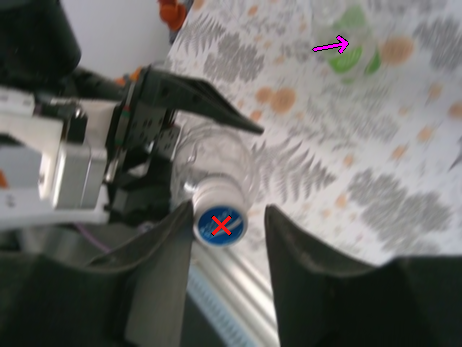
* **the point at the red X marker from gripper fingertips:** 1.0 centimetres
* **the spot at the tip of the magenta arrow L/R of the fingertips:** Right
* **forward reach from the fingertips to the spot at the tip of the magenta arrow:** 23.7 centimetres
